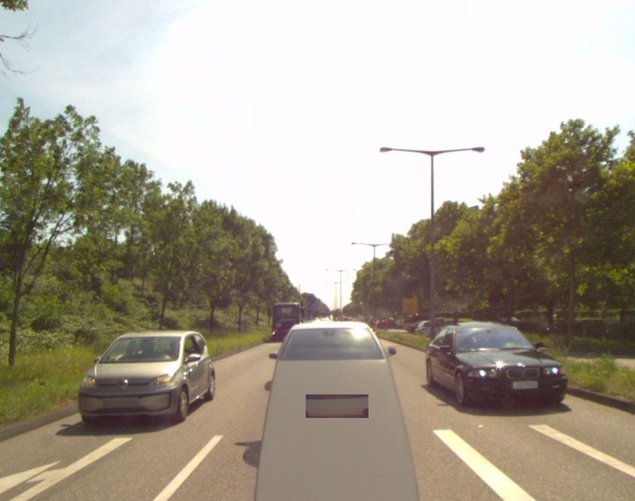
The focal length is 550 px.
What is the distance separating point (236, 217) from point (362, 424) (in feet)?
125

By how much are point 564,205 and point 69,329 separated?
25558 mm

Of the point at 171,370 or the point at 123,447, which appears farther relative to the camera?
the point at 171,370

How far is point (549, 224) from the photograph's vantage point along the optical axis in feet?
116

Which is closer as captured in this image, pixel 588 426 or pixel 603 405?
pixel 588 426

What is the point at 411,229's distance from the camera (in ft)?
256

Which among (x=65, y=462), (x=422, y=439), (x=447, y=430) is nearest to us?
(x=65, y=462)

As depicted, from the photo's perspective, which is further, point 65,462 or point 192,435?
point 192,435

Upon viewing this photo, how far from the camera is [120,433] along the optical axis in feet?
27.2

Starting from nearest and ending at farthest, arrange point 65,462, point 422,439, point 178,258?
point 65,462 < point 422,439 < point 178,258

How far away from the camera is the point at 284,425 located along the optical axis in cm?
611

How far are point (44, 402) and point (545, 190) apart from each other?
2950 cm

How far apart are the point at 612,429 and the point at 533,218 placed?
28.2 m

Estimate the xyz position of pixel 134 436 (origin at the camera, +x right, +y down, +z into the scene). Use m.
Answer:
(-2.82, 2.86, 8.05)

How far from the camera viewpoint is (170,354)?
9.93 metres

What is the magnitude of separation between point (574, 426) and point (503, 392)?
4.49 feet

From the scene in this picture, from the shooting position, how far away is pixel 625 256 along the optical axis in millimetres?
29520

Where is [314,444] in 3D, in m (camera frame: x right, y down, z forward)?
(-0.05, 2.64, 7.11)

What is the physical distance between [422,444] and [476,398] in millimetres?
2452

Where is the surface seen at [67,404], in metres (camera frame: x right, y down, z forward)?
(-4.83, 2.99, 10.15)

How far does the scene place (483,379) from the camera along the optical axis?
30.1 feet

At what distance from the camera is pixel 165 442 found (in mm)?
7560

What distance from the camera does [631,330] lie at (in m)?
39.1
